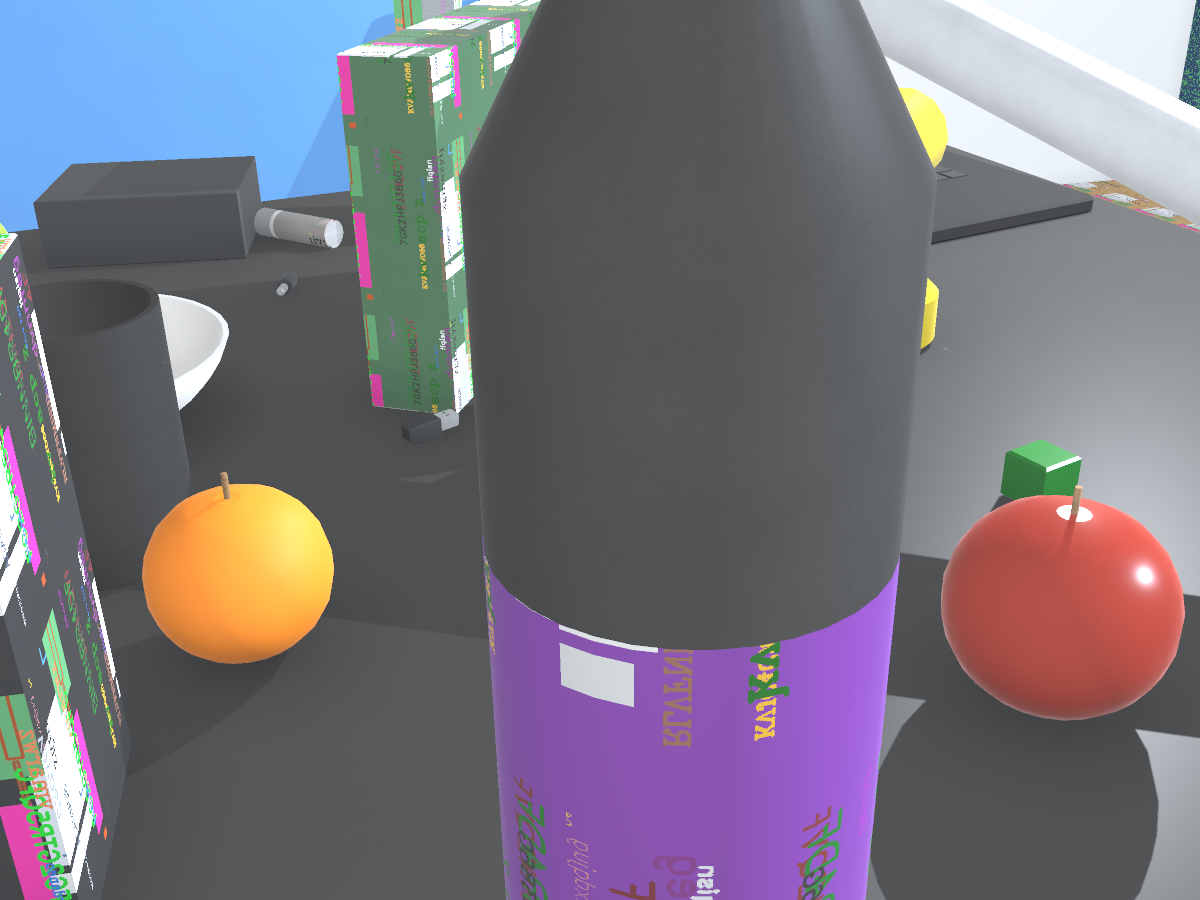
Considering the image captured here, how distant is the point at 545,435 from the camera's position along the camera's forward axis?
0.756 ft

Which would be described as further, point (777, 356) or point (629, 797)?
point (629, 797)

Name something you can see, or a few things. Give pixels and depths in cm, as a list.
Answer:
- plug [286, 283]: 87.3 cm
- box [149, 212]: 92.3 cm

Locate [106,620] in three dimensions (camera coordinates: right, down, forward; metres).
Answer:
(-0.200, 0.069, 0.528)

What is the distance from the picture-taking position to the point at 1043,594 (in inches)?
16.73

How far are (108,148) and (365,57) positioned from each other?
1.742 ft

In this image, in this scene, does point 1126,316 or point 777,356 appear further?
point 1126,316

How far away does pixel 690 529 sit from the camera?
0.227 m

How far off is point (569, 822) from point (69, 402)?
12.94 inches

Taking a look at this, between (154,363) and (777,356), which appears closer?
(777,356)

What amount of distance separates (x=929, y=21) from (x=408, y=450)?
0.333m

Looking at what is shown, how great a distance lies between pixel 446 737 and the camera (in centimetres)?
45.9

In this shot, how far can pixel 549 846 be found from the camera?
0.907ft

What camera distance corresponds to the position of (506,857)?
11.92 inches

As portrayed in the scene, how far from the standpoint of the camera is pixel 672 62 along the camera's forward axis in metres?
0.205

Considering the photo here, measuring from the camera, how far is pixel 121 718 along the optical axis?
44.5 centimetres

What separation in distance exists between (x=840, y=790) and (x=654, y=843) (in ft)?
0.132

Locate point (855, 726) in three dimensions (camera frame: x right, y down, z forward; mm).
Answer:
(52, 56, 264)
